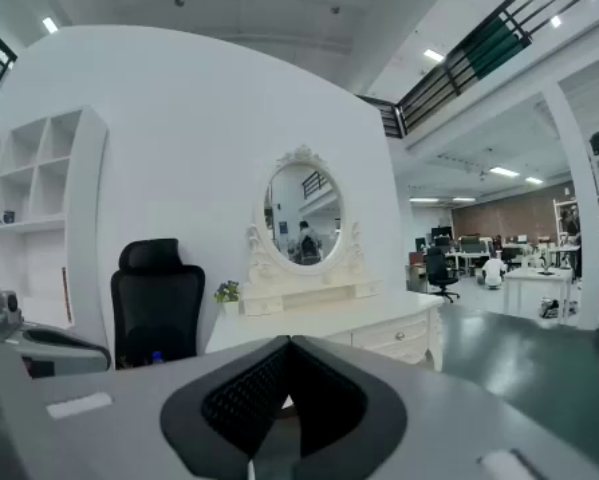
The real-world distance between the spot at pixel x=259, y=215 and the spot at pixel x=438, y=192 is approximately 554.5 cm.
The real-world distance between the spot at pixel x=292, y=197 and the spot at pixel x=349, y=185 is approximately 35.1 cm.
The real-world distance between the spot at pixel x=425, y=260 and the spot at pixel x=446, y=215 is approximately 245.8 cm.
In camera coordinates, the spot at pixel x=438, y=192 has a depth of 474.2 cm.
